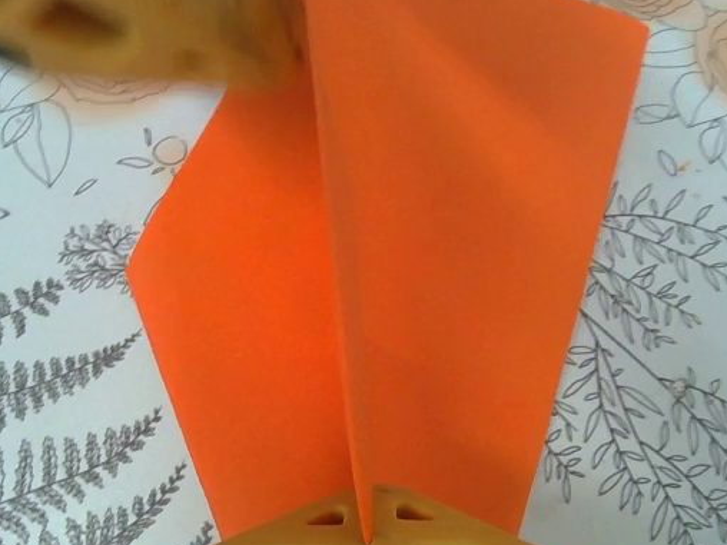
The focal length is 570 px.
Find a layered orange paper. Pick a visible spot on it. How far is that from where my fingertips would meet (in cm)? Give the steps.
Where the fingertips would meet: pixel (369, 517), depth ≈ 9.4 cm
Layered orange paper: pixel (367, 248), depth ≈ 12.5 cm
Forward = object depth − fingertip depth = 12.5 − 9.4 = 3.1 cm
Right of the fingertips ≈ 0.0 cm
Down from the fingertips ≈ -4.8 cm
Total distance = √(forward² + right² + down²) = √(3.1² + 0.0² + (-4.8)²) = 5.7 cm
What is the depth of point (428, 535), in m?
0.07
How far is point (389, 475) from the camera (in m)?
0.11
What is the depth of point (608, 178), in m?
0.13
